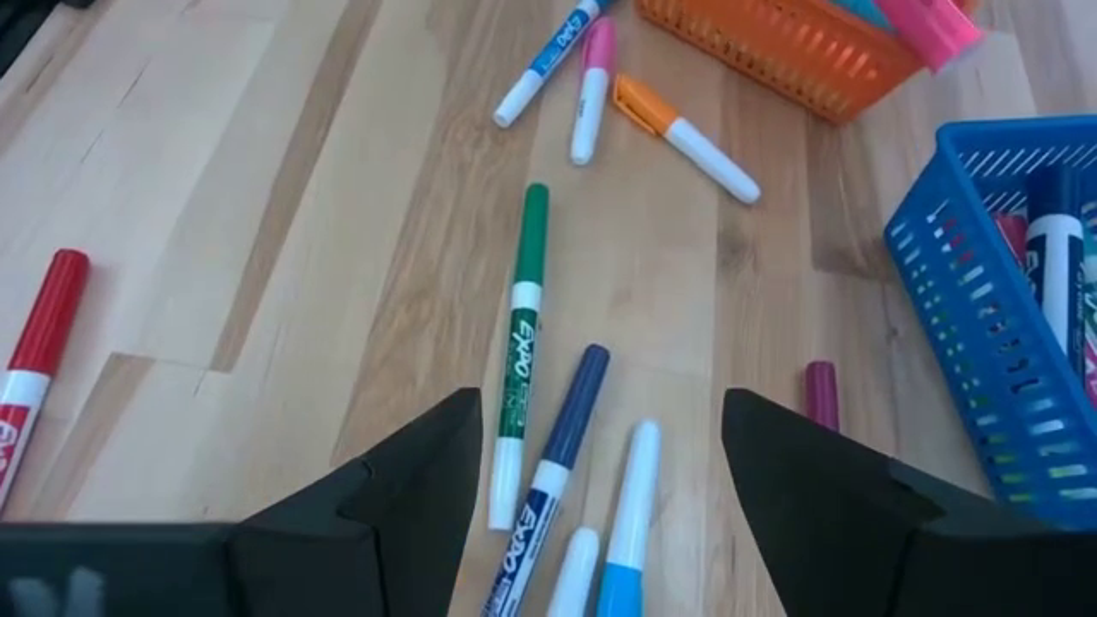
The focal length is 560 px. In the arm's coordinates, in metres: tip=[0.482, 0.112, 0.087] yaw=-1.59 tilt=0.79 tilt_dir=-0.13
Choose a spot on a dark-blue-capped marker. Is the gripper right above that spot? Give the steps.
Dark-blue-capped marker: at (566, 439)
Spot straight below the gripper: (554, 473)
Offset right in the picture ≈ 0.005 m
Offset up in the picture ≈ 0.012 m
Picture right, in the arm's axes = (cos(yaw), sin(yaw)) = (cos(-1.59), sin(-1.59)) = (-0.019, -1.000)
Picture up, in the arm's axes = (-sin(yaw), cos(yaw)) = (1.000, -0.019)
Move = offset right × picture right + offset up × picture up = 0.005 × (-0.019, -1.000) + 0.012 × (1.000, -0.019) = (0.012, -0.005) m
Target = tip + move = (0.482, 0.112) + (0.012, -0.005) = (0.494, 0.107) m
Length of the move = √(0.012² + (-0.005)²) = 0.013 m
Lined up (within 0.02 m)? 0.013 < 0.02, so yes
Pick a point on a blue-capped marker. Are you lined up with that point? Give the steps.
Blue-capped marker: at (573, 35)
Spot straight below the gripper: (554, 473)
Offset right in the picture ≈ 0.009 m
Offset up in the picture ≈ 0.208 m
Picture right, in the arm's axes = (cos(yaw), sin(yaw)) = (cos(-1.59), sin(-1.59)) = (-0.019, -1.000)
Picture up, in the arm's axes = (-sin(yaw), cos(yaw)) = (1.000, -0.019)
Move = offset right × picture right + offset up × picture up = 0.009 × (-0.019, -1.000) + 0.208 × (1.000, -0.019) = (0.208, -0.013) m
Target = tip + move = (0.482, 0.112) + (0.208, -0.013) = (0.690, 0.099) m
Length of the move = √(0.208² + (-0.013)²) = 0.208 m
Lined up (within 0.02 m)? 0.208 ≥ 0.02, so no
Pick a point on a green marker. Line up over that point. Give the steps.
Green marker: at (535, 216)
Spot straight below the gripper: (554, 473)
Offset right in the picture ≈ -0.008 m
Offset up in the picture ≈ 0.102 m
Picture right, in the arm's axes = (cos(yaw), sin(yaw)) = (cos(-1.59), sin(-1.59)) = (-0.019, -1.000)
Picture up, in the arm's axes = (-sin(yaw), cos(yaw)) = (1.000, -0.019)
Move = offset right × picture right + offset up × picture up = -0.008 × (-0.019, -1.000) + 0.102 × (1.000, -0.019) = (0.102, 0.006) m
Target = tip + move = (0.482, 0.112) + (0.102, 0.006) = (0.584, 0.118) m
Length of the move = √(0.102² + 0.006²) = 0.102 m
Lined up before moving (within 0.02 m)? 0.102 ≥ 0.02, so no
